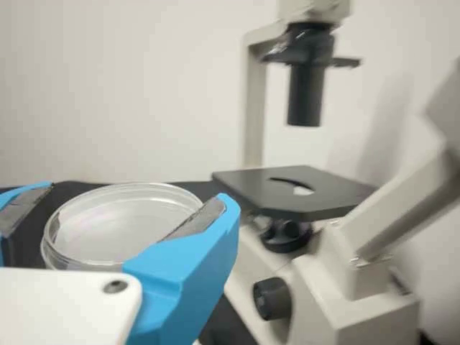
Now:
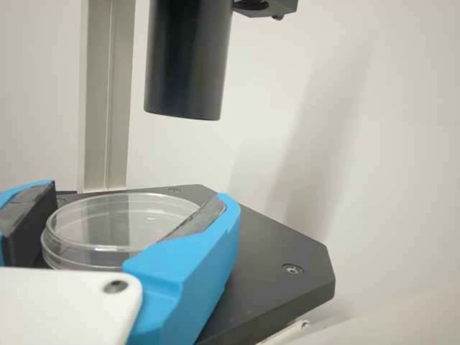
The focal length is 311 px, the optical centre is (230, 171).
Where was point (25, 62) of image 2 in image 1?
[189, 132]
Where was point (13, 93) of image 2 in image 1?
[181, 153]
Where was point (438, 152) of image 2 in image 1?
out of view
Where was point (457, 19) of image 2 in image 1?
out of view
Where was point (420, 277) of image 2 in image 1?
out of view
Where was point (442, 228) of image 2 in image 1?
out of view
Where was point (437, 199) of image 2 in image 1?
out of view
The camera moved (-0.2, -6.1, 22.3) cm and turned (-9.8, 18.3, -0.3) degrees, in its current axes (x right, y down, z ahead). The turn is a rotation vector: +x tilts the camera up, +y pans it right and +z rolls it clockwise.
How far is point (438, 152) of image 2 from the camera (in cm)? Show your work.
Same point in image 1: out of view, so can't triangulate
Depth ≈ 29.9 cm
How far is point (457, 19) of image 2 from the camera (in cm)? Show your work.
Same point in image 1: out of view, so can't triangulate
Depth ≈ 28.2 cm
